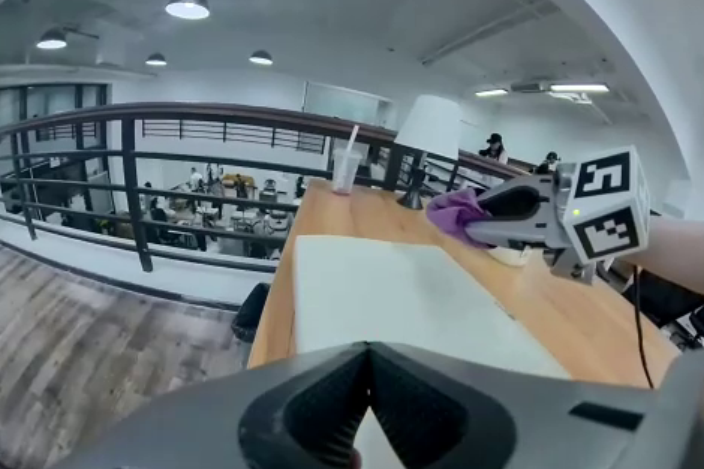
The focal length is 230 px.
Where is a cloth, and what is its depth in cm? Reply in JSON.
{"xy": [451, 212], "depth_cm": 27.5}
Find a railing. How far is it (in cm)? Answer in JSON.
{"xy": [249, 123], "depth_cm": 81.8}
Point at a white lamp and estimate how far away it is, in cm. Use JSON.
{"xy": [432, 129], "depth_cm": 64.7}
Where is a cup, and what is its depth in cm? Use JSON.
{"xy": [345, 164], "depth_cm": 69.6}
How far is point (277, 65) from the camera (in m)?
4.621
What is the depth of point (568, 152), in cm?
400.1
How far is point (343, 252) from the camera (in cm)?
29.6
